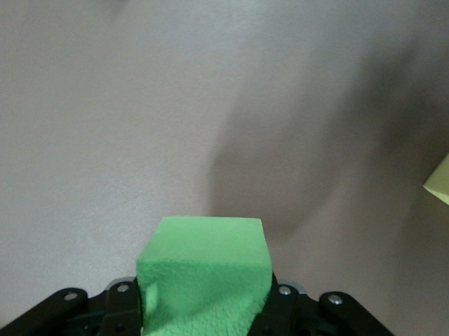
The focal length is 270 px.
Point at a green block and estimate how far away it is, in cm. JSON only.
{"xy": [205, 269], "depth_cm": 11.5}
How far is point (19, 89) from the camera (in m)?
0.206
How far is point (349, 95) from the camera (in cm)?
20.0
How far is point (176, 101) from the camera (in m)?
0.204
